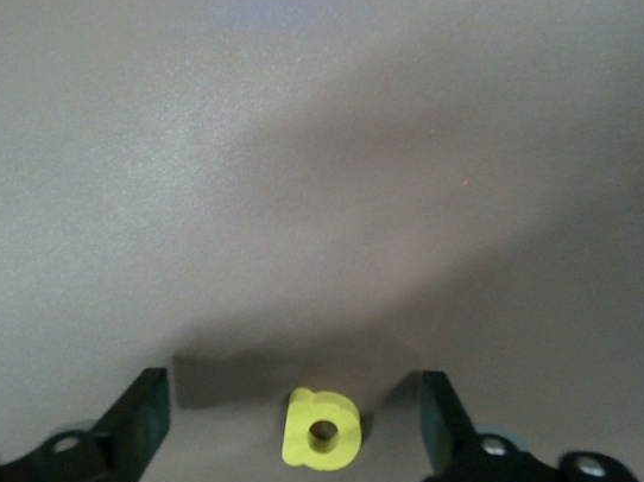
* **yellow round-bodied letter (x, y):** (322,430)
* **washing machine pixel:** not in this picture
